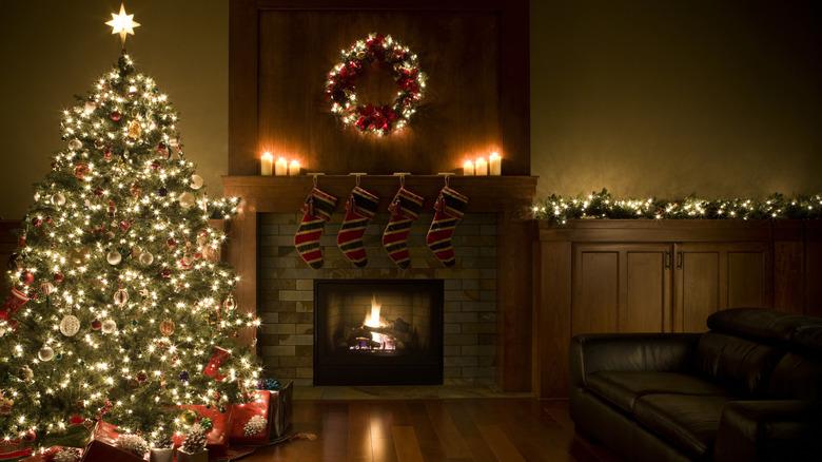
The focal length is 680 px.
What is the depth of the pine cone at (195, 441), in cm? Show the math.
Endpoints: (194, 425), (194, 453)
Real size ≈ 14.4 cm
Size in pixels = 453 − 425 = 28 px
Depth = focal length × real size / size in pixels = 680 × 14.4 / 28 = 349.7 cm
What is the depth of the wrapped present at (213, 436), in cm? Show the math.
Endpoints: (173, 437), (229, 437)
Real size ≈ 31.0 cm
Size in pixels = 229 − 173 = 56 px
Depth = focal length × real size / size in pixels = 680 × 31.0 / 56 = 376.4 cm
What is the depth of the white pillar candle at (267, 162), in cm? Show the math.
Endpoints: (266, 151), (266, 176)
Real size ≈ 19.2 cm
Size in pixels = 176 − 151 = 25 px
Depth = focal length × real size / size in pixels = 680 × 19.2 / 25 = 522.2 cm
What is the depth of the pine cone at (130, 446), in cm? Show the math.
Endpoints: (117, 437), (148, 450)
Real size ≈ 17.5 cm
Size in pixels = √((148 − 117)² + (450 − 437)²) = 34 px
Depth = focal length × real size / size in pixels = 680 × 17.5 / 34 = 350.0 cm
